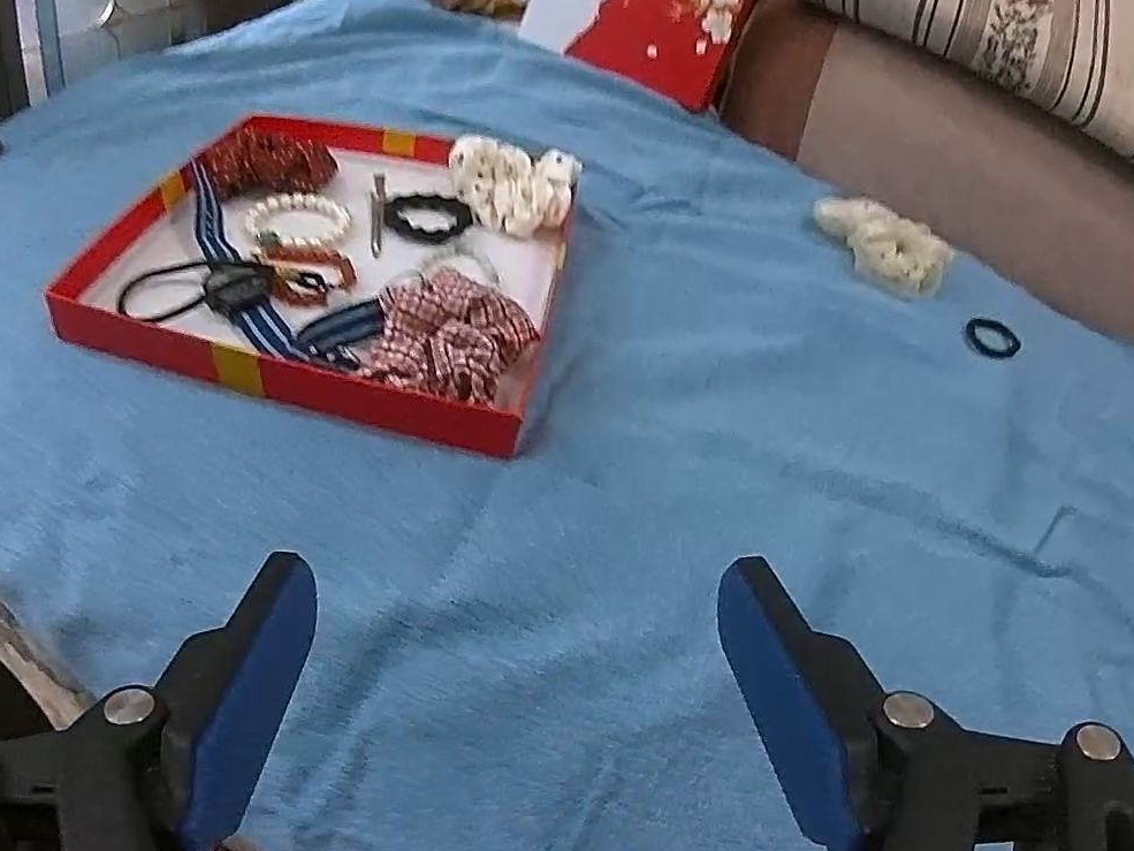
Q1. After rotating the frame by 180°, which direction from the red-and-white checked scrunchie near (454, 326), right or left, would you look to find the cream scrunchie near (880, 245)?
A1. left

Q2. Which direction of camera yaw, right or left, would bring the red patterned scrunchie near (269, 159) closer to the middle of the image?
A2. left

